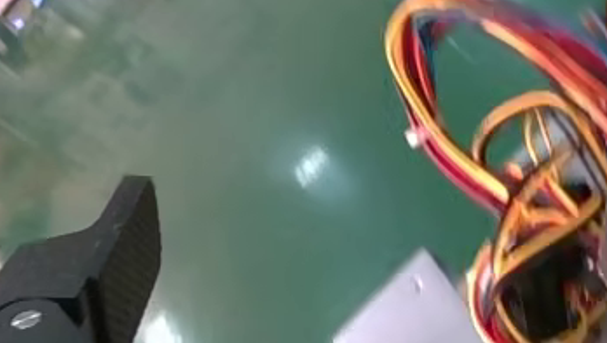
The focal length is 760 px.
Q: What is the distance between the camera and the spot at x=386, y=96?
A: 241.3 cm
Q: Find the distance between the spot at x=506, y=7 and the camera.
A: 25.6 cm
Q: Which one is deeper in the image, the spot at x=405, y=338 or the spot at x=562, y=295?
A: The spot at x=405, y=338
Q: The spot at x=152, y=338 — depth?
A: 273.7 cm
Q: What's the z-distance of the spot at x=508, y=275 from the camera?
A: 23.5 cm
